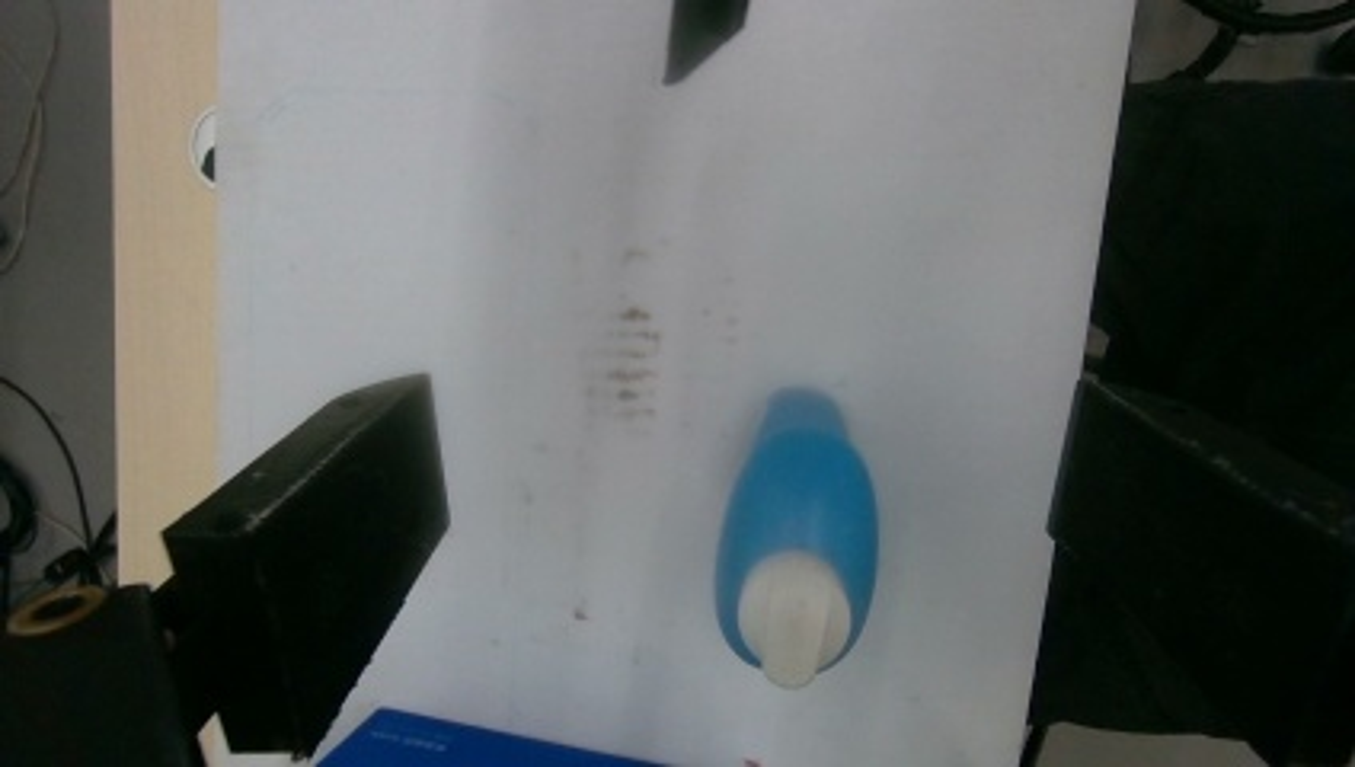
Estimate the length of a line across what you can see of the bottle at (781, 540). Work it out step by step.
True span ≈ 5.1 cm
Edge pixels: (720, 540), (877, 540)
Span in the image = 877 - 720 = 157 px
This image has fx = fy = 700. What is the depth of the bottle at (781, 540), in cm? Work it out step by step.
Depth = focal length · true span / span in the image = 700 · 5.1 / 157 = 22.7 cm
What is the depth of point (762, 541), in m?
0.218
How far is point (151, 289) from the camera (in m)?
0.462
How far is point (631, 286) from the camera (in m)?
0.388
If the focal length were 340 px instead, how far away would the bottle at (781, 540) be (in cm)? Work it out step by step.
Depth = focal length · true span / span in the image = 340 · 5.1 / 157 = 11.0 cm
